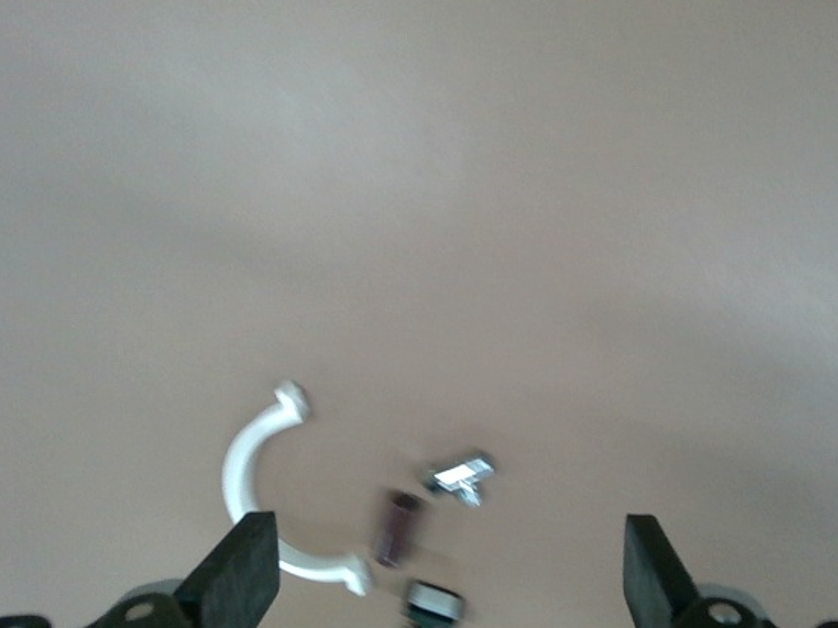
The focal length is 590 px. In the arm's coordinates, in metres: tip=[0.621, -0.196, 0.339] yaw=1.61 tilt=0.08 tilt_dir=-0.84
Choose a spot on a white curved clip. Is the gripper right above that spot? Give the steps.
White curved clip: pixel (292, 408)
Spot straight below the gripper: (500, 341)
Gap right in the image ≈ -0.180 m
Gap up in the image ≈ -0.055 m
Image right, in the arm's axes = (cos(yaw), sin(yaw)) = (cos(1.61), sin(1.61)) = (-0.039, 0.999)
Image up, in the arm's axes = (-sin(yaw), cos(yaw)) = (-0.999, -0.039)
Move = gap right · image right + gap up · image up = -0.180 · (-0.039, 0.999) + (-0.055) · (-0.999, -0.039) = (0.062, -0.178) m
New position = tip + move = (0.621, -0.196) + (0.062, -0.178) = (0.683, -0.374) m
Distance to move = √(0.062² + (-0.178)²) = 0.188 m
Lined up (within 0.02 m)? 0.188 ≥ 0.02, so no
